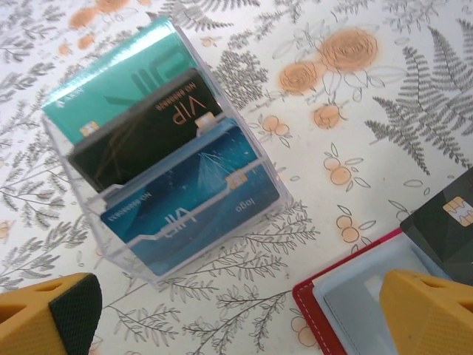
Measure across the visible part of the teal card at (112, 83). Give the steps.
Actual size ≈ 9.2 cm
Edge pixels: (52, 121), (182, 40)
Size in the image = √((182 − 52)² + (121 − 40)²) = 153 px
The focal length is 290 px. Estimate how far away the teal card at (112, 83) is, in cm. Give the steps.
Distance from the camera = focal length × actual size / size in the image = 290 × 9.2 / 153 = 17.4 cm
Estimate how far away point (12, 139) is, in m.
0.274
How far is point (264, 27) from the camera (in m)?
0.241
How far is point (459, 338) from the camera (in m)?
0.063
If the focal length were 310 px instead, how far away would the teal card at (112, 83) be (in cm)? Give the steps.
Distance from the camera = focal length × actual size / size in the image = 310 × 9.2 / 153 = 18.6 cm
